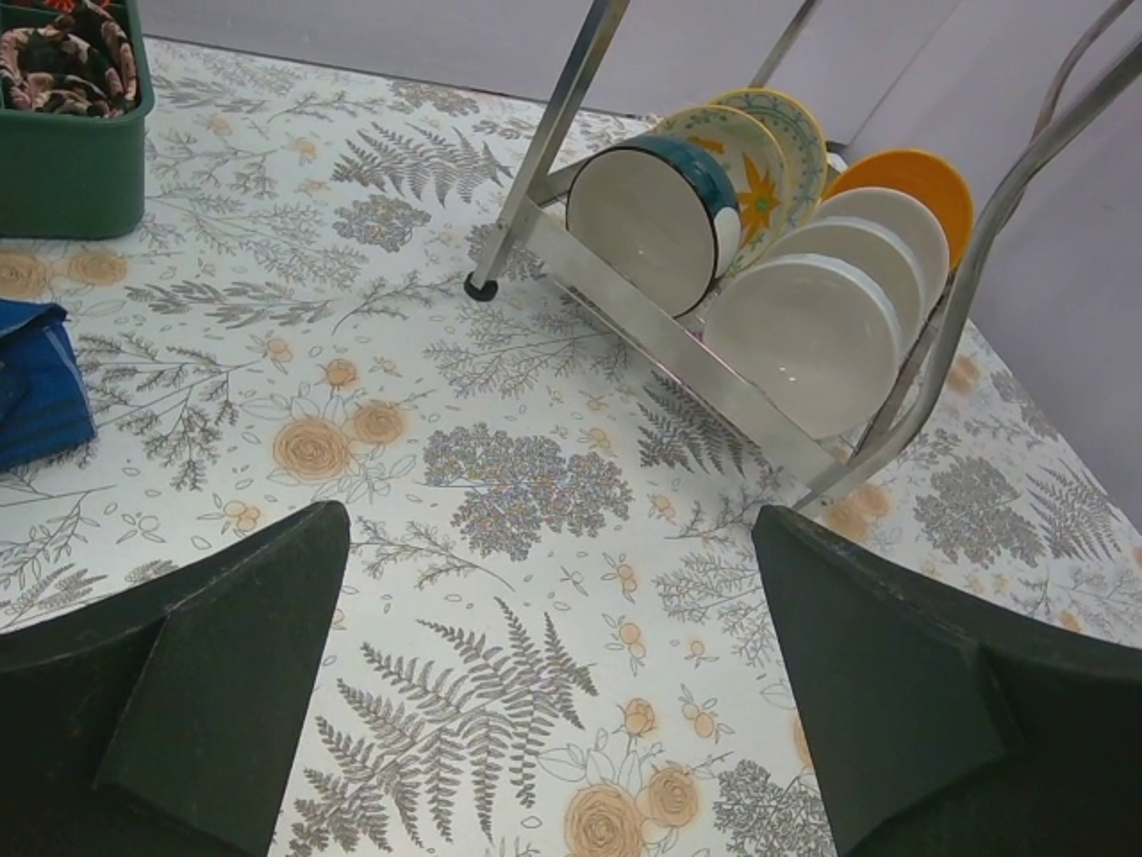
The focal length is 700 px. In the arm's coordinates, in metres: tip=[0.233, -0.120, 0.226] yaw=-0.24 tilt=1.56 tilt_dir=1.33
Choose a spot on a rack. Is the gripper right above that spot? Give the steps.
Rack: at (525, 224)
Where the gripper would land: (361, 758)
Gap right in the image ~ 0.032 m
Gap up in the image ~ 0.302 m
Image right, in the arm's axes = (cos(yaw), sin(yaw)) = (cos(-0.24), sin(-0.24)) = (0.971, -0.238)
Image up, in the arm's axes = (-sin(yaw), cos(yaw)) = (0.238, 0.971)
Move = gap right * image right + gap up * image up = 0.032 * (0.971, -0.238) + 0.302 * (0.238, 0.971) = (0.103, 0.286) m
Goal = tip + move = (0.233, -0.120) + (0.103, 0.286) = (0.336, 0.166) m
Distance to move = sqrt(0.103**2 + 0.286**2) = 0.304 m
Lined up (within 0.02 m)? 0.304 >= 0.02, so no
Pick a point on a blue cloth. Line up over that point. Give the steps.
Blue cloth: at (45, 415)
Where the gripper would land: (361, 758)
Gap right in the image ~ -0.168 m
Gap up in the image ~ 0.122 m
Image right, in the arm's axes = (cos(yaw), sin(yaw)) = (cos(-0.24), sin(-0.24)) = (0.971, -0.238)
Image up, in the arm's axes = (-sin(yaw), cos(yaw)) = (0.238, 0.971)
Move = gap right * image right + gap up * image up = -0.168 * (0.971, -0.238) + 0.122 * (0.238, 0.971) = (-0.134, 0.158) m
Goal = tip + move = (0.233, -0.120) + (-0.134, 0.158) = (0.099, 0.038) m
Distance to move = sqrt((-0.134)**2 + 0.158**2) = 0.207 m
Already lined up (within 0.02 m)? 0.207 >= 0.02, so no
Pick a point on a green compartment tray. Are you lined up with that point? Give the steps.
Green compartment tray: at (68, 168)
Where the gripper would land: (361, 758)
Gap right in the image ~ -0.204 m
Gap up in the image ~ 0.241 m
Image right, in the arm's axes = (cos(yaw), sin(yaw)) = (cos(-0.24), sin(-0.24)) = (0.971, -0.238)
Image up, in the arm's axes = (-sin(yaw), cos(yaw)) = (0.238, 0.971)
Move = gap right * image right + gap up * image up = -0.204 * (0.971, -0.238) + 0.241 * (0.238, 0.971) = (-0.141, 0.283) m
Goal = tip + move = (0.233, -0.120) + (-0.141, 0.283) = (0.092, 0.163) m
Distance to move = sqrt((-0.141)**2 + 0.283**2) = 0.316 m
Lined up (within 0.02 m)? 0.316 >= 0.02, so no
